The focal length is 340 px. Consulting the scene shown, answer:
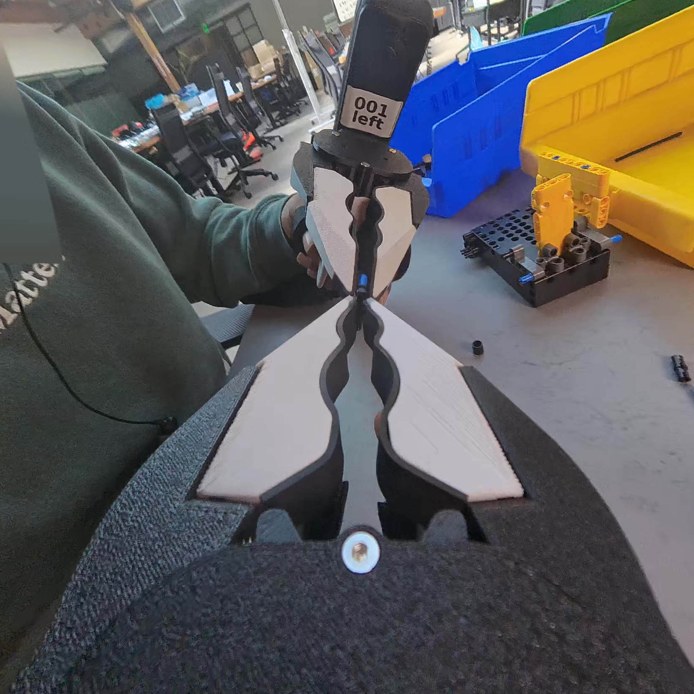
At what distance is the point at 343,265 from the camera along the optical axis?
16.6cm

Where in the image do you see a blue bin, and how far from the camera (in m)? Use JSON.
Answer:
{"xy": [476, 122], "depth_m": 0.331}

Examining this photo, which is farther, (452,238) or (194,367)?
(452,238)

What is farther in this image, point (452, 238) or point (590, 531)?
point (452, 238)

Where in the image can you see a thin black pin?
(359, 314)

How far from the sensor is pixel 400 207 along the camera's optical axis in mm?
206

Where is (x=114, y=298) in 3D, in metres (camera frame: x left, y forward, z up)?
(0.169, 0.256, 0.037)

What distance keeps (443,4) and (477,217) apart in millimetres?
6235

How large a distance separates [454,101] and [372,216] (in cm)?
46.9

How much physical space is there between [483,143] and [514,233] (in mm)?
145

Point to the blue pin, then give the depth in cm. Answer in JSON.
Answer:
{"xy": [362, 280], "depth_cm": 16.5}

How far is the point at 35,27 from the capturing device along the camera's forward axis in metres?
4.820

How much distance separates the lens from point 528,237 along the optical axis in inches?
10.57

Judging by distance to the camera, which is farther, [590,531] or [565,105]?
[565,105]

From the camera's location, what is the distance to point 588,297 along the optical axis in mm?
234

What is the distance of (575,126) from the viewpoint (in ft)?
1.028

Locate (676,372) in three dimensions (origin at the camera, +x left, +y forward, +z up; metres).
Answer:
(-0.180, 0.176, -0.013)

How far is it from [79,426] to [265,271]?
20.5 cm

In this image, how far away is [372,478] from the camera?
0.211 m

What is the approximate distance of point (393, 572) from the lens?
1.99 inches
